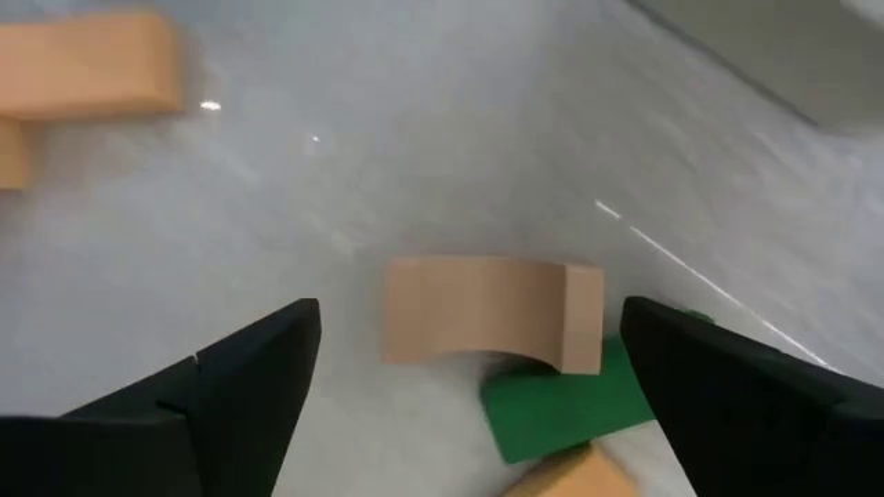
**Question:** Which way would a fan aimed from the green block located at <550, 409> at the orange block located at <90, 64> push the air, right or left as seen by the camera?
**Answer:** Left

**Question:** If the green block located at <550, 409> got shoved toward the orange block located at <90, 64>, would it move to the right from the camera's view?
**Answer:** No

